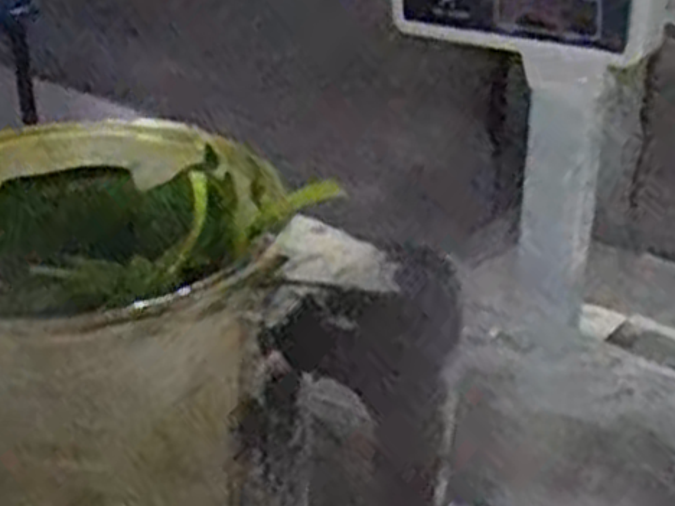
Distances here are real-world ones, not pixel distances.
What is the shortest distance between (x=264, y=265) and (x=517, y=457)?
0.459 metres

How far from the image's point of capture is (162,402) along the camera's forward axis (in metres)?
0.320

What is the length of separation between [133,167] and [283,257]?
11.4 cm

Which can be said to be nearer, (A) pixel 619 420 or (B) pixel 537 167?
(A) pixel 619 420

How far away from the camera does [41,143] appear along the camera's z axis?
1.366 feet

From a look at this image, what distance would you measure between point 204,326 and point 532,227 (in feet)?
2.014

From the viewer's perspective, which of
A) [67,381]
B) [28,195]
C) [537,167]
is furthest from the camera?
[537,167]

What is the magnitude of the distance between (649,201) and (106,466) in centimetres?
243.6

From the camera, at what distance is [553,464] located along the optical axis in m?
0.737

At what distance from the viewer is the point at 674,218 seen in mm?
2675

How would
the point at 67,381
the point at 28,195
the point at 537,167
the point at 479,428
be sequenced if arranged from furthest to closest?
the point at 537,167, the point at 479,428, the point at 28,195, the point at 67,381

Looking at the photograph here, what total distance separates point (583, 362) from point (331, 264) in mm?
538

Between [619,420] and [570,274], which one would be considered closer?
[619,420]

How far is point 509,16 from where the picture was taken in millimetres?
844

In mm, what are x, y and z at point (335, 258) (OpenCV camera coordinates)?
(-1, 2, 327)

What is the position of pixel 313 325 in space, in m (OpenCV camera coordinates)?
(-0.007, 0.021, 0.324)

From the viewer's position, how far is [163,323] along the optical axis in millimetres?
308

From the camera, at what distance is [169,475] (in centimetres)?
33.4

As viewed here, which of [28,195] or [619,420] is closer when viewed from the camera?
[28,195]

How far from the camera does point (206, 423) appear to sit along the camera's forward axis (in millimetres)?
332

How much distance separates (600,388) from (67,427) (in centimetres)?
56.6

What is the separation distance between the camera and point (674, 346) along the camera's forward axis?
41.62 inches

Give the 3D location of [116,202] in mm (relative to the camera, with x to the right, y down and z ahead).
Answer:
(-84, -19, 423)
